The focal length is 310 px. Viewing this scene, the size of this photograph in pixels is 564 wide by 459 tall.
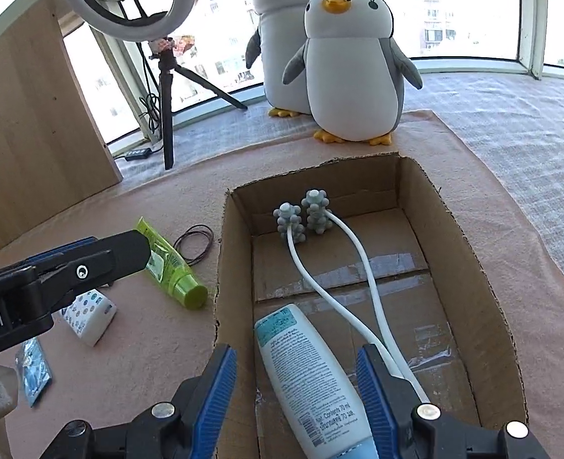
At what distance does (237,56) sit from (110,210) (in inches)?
14.47

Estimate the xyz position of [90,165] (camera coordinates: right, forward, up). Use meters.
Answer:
(-0.351, 0.485, 0.129)

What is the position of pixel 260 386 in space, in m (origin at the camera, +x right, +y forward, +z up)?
(-0.017, 0.208, -0.116)

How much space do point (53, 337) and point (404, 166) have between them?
449 mm

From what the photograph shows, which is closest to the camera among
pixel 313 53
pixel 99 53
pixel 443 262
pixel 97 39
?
pixel 443 262

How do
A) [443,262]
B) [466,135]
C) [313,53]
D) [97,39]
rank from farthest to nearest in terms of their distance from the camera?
[97,39] → [466,135] → [313,53] → [443,262]

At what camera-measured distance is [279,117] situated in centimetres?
50.9

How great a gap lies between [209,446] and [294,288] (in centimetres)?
19.4

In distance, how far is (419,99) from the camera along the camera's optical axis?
466 millimetres

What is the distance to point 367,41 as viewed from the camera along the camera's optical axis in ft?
0.96

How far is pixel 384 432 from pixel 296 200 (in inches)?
9.40

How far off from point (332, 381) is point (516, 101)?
0.60 metres

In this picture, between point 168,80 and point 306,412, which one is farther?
point 168,80

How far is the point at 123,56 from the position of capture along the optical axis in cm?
45.7

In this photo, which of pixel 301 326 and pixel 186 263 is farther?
pixel 186 263

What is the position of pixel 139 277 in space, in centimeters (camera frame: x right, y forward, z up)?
(-16.5, 32.7, -5.1)

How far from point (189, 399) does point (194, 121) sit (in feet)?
1.97

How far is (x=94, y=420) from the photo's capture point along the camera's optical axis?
0.22m

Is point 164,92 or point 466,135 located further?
point 164,92

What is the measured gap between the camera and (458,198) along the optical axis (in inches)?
11.52

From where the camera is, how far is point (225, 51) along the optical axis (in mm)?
527

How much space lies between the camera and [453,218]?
0.20 metres

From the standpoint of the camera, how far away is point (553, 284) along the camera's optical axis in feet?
0.65
